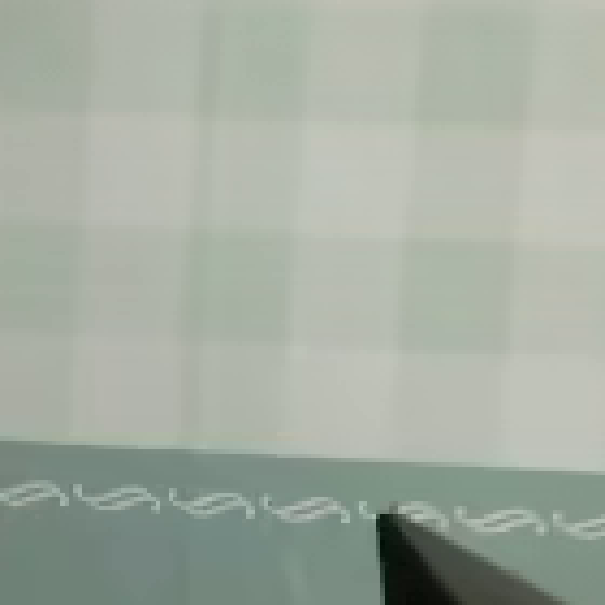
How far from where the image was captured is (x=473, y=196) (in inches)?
14.38

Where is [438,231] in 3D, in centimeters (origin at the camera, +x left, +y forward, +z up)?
(-4.8, 36.6, 2.5)

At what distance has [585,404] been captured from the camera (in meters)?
0.372

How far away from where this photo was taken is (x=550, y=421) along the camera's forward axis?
1.218 ft

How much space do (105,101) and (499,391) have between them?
17.7 cm

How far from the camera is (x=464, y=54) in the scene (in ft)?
1.183

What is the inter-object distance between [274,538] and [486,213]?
0.140 meters

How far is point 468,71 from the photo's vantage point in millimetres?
361

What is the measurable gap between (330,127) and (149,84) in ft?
0.219

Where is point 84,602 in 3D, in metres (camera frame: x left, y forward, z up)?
(0.081, 0.360, -0.113)

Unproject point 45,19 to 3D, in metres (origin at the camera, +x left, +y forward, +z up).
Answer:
(0.092, 0.351, 0.102)

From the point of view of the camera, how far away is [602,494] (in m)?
0.373

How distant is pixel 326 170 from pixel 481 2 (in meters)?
0.078

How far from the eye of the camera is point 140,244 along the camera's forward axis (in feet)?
1.181

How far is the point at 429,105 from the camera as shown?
1.186 feet

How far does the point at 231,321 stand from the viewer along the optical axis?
36.4cm

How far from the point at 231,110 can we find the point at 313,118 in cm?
2.9

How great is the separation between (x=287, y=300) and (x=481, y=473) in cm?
9.5
